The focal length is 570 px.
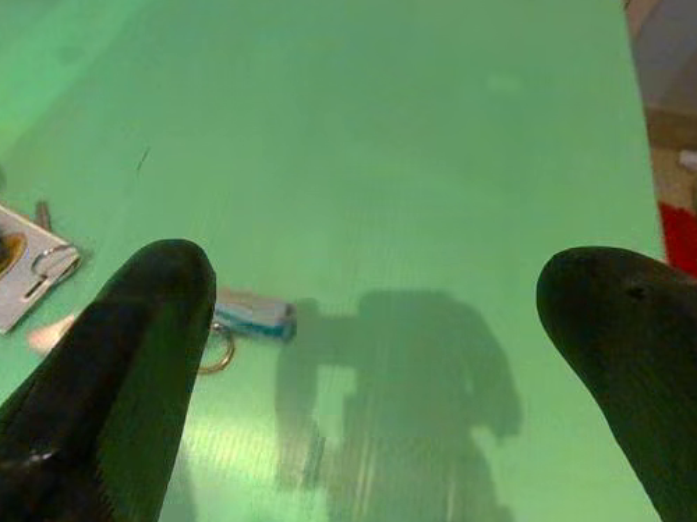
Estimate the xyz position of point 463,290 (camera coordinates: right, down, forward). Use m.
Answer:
(0.055, 0.014, 0.270)

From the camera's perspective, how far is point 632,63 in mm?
372

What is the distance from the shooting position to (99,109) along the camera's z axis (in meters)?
0.311

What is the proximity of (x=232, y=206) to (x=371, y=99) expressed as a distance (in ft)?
0.371

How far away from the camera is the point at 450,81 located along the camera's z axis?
0.349 metres

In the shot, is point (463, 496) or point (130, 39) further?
point (130, 39)

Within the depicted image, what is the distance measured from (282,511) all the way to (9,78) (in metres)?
0.285

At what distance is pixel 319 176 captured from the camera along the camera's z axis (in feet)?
0.979

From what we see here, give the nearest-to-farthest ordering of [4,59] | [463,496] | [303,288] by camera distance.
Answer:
[463,496] → [303,288] → [4,59]

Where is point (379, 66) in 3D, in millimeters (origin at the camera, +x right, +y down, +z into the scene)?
(20, -125, 352)

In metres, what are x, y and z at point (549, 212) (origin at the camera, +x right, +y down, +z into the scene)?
(0.107, -0.026, 0.299)

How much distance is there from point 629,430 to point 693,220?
3.156 feet

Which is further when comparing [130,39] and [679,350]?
[130,39]

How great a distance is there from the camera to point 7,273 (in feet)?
0.818

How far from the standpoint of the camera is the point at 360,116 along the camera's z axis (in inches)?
12.83

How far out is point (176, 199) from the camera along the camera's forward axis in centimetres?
28.2

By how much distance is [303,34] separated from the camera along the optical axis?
362 mm

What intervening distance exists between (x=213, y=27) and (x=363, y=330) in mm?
233

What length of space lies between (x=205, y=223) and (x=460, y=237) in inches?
5.04

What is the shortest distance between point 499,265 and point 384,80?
0.468 feet

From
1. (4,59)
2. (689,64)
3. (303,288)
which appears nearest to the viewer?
(303,288)

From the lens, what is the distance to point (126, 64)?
33.3 cm

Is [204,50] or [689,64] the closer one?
[204,50]
